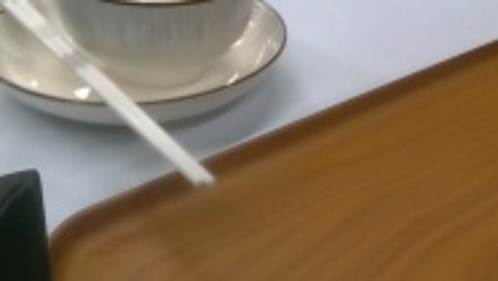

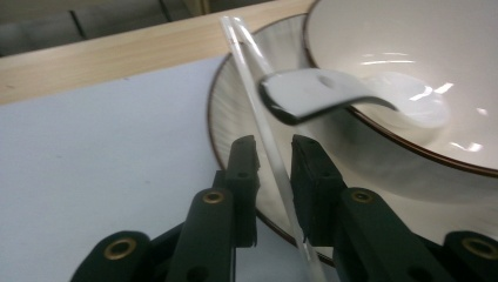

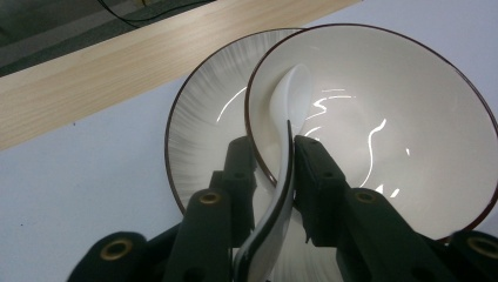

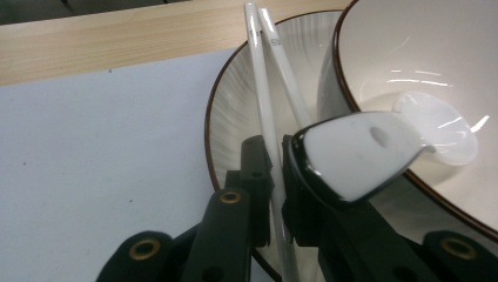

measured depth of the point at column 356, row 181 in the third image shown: 16cm
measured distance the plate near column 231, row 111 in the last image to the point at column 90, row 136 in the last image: 8cm
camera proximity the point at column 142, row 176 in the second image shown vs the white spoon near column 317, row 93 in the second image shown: The white spoon near column 317, row 93 in the second image shown
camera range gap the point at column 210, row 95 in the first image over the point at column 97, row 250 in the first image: 6cm
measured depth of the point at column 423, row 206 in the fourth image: 6cm
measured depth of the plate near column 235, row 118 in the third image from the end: 15cm
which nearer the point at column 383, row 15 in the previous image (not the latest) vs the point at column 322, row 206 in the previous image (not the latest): The point at column 322, row 206 in the previous image (not the latest)
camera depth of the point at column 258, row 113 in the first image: 34cm
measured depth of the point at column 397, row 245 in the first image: 25cm
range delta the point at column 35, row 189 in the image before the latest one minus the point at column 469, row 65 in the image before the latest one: -7cm
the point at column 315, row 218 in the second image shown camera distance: 8cm
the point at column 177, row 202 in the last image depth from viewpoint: 13cm
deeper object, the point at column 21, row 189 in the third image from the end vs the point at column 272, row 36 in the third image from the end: The point at column 272, row 36 in the third image from the end
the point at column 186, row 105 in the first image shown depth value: 30cm
